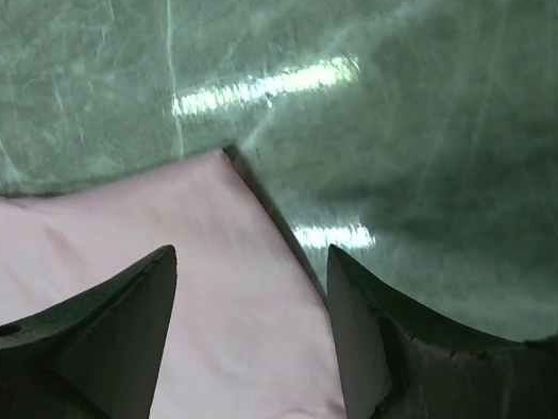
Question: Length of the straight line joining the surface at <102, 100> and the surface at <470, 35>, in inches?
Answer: 6.3 in

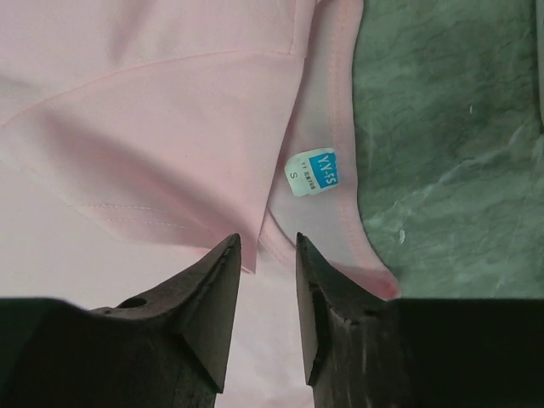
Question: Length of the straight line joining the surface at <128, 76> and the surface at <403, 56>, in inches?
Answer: 5.7 in

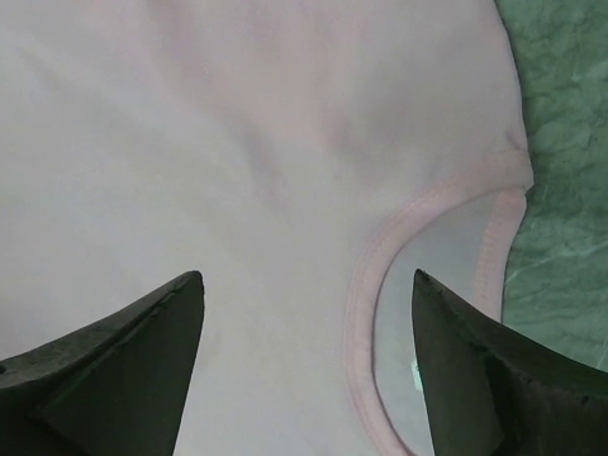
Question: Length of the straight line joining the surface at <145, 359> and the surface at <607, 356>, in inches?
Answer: 7.9 in

